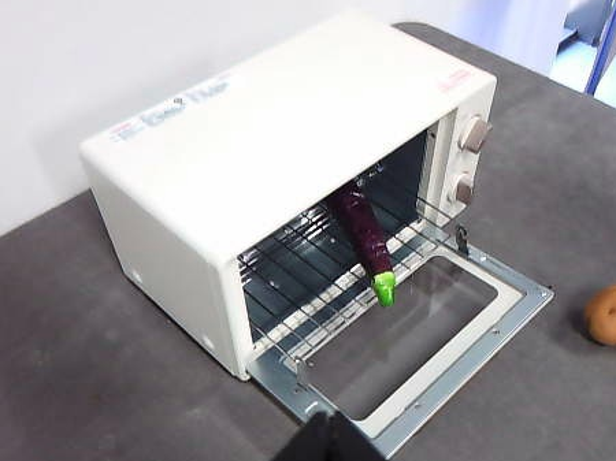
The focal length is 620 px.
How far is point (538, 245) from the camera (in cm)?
76.1
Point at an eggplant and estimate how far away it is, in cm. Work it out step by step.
Location: (349, 204)
Endpoints: (355, 251), (385, 235)
Apparent span = sqrt((385 - 355)**2 + (251 - 235)**2) = 34 px
Actual span ~ 3.4 cm
Distance from the camera = focal length * actual span / apparent span = 620 * 3.4 / 34 = 62.0 cm
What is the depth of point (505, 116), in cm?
92.8
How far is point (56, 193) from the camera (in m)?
0.810
